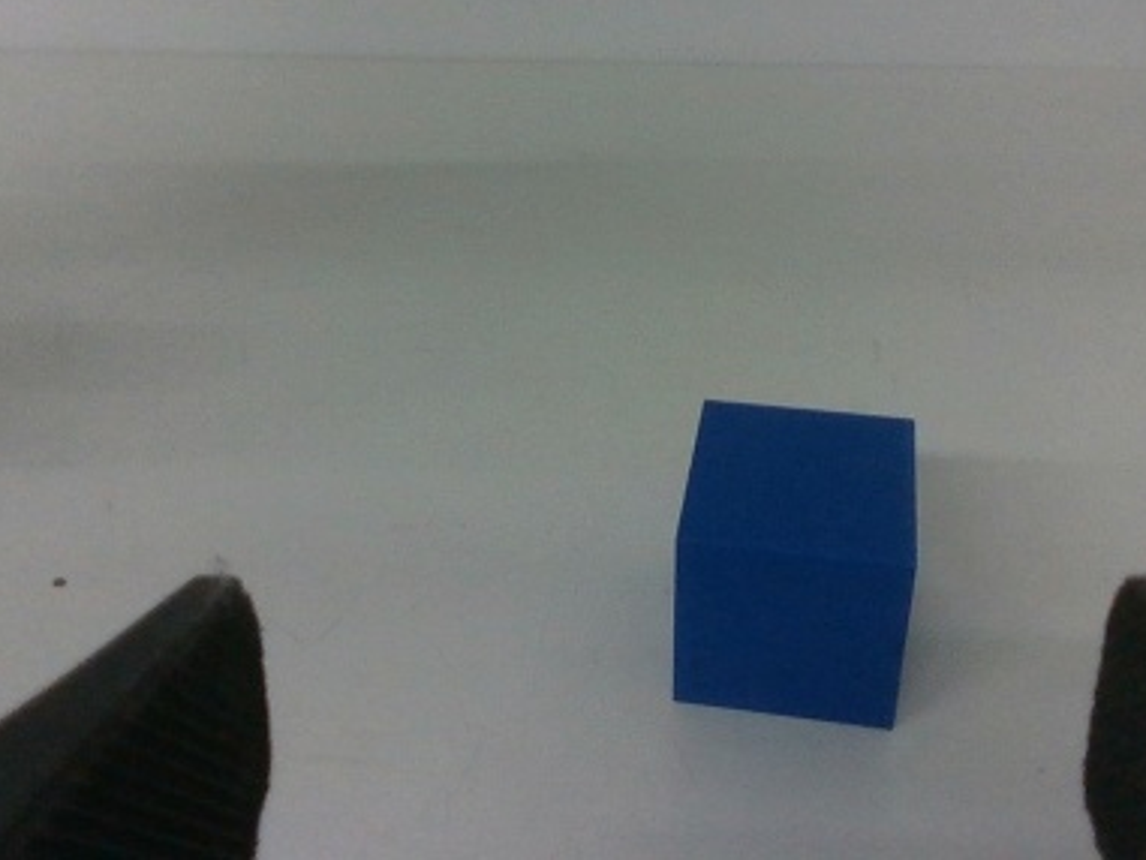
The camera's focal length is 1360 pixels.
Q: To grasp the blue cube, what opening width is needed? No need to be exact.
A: about 49 mm
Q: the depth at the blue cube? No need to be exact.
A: about 278 mm
